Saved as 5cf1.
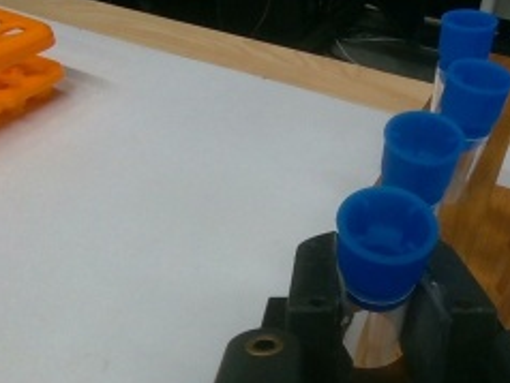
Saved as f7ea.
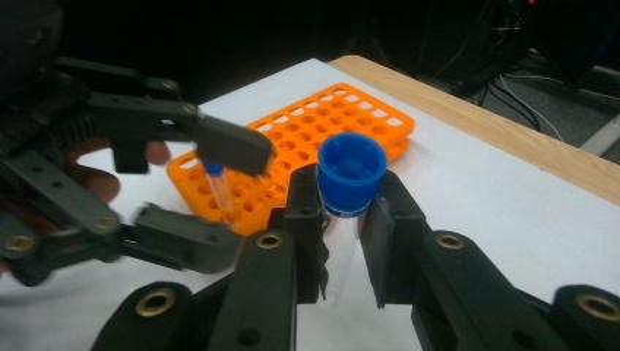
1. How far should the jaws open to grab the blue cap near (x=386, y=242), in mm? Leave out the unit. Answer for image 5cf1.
15
